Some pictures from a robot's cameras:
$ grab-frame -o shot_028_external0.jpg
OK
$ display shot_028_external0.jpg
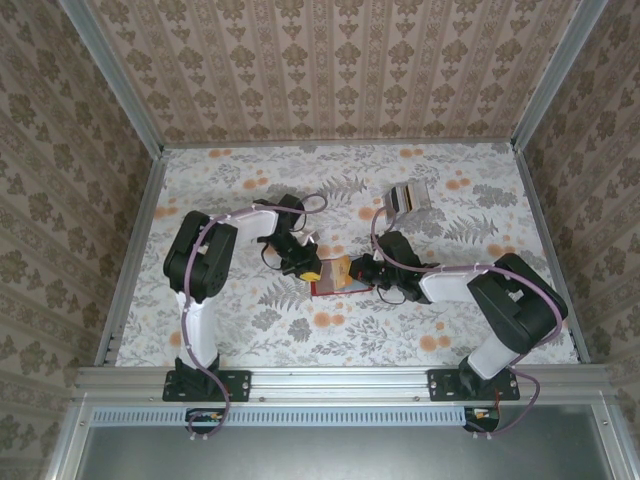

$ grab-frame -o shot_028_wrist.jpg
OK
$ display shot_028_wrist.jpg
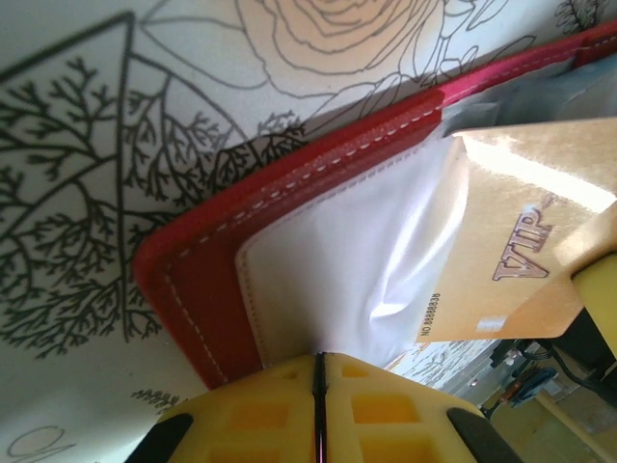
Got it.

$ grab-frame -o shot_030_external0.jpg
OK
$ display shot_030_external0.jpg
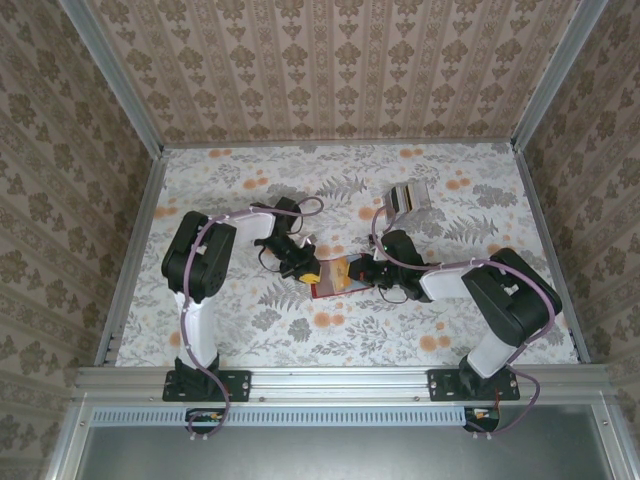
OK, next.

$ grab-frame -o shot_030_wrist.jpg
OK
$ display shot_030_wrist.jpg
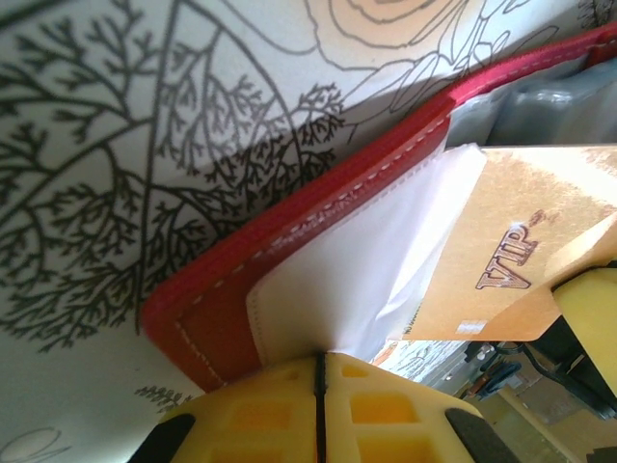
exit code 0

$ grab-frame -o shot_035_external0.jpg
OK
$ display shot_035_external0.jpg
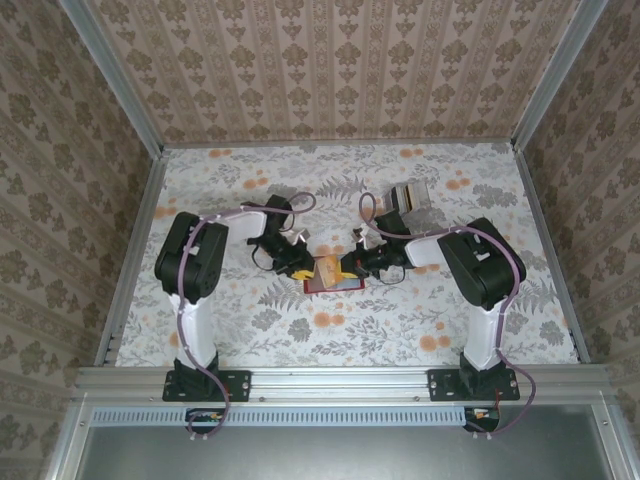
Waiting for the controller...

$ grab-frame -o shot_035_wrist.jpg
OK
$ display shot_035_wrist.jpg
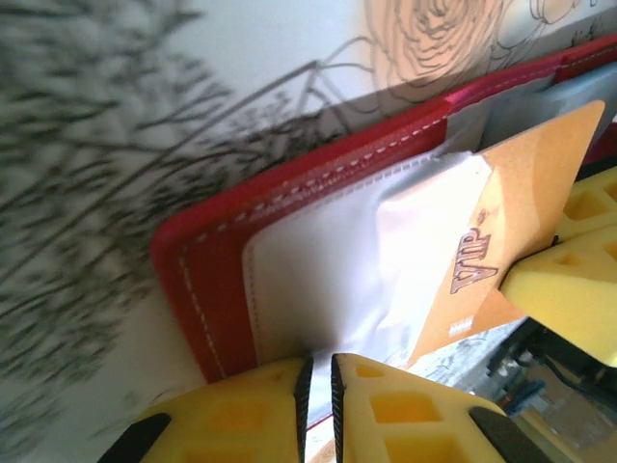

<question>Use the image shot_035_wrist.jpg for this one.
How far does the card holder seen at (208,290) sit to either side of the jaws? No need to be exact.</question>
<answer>18 mm left</answer>
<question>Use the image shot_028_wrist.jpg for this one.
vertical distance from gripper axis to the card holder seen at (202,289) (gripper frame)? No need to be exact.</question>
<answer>38 mm up</answer>
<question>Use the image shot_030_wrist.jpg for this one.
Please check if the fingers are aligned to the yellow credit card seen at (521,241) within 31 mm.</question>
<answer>No</answer>
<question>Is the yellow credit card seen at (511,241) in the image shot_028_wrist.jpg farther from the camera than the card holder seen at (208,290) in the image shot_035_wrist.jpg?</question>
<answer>Yes</answer>
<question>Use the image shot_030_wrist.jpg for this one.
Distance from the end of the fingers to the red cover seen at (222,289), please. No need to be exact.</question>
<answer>~51 mm</answer>
